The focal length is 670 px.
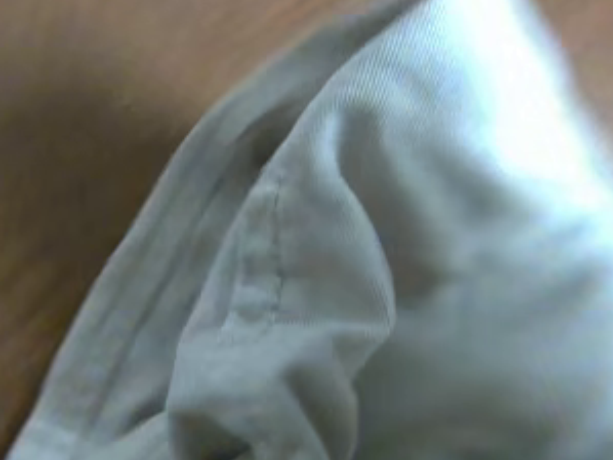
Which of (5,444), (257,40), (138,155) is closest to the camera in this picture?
(5,444)

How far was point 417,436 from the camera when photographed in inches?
7.15

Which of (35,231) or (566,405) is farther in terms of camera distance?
(566,405)

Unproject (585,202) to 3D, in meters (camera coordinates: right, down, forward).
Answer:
(0.087, -0.008, 0.215)

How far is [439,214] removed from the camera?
0.19 metres

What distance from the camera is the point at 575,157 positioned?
0.22 m

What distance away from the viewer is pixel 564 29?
234 mm

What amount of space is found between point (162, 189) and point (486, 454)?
116 mm

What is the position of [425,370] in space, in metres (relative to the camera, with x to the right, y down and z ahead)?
(0.033, 0.039, 0.185)

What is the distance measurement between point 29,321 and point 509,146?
5.67 inches

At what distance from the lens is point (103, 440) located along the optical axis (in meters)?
0.15

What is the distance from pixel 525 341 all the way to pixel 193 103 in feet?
0.38

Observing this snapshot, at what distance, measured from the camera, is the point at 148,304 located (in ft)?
0.52

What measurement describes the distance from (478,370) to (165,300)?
91mm

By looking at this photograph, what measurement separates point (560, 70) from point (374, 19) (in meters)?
0.07

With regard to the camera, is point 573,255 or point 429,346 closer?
point 429,346

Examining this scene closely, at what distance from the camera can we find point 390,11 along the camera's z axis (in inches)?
7.99

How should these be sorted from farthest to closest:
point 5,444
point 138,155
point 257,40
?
point 257,40, point 138,155, point 5,444

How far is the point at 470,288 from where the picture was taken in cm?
19.5

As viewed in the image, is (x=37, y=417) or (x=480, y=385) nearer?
(x=37, y=417)

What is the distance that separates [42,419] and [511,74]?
167mm

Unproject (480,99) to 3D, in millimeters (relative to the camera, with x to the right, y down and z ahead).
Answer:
(51, -38, 203)

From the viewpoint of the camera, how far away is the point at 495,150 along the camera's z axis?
7.97 inches
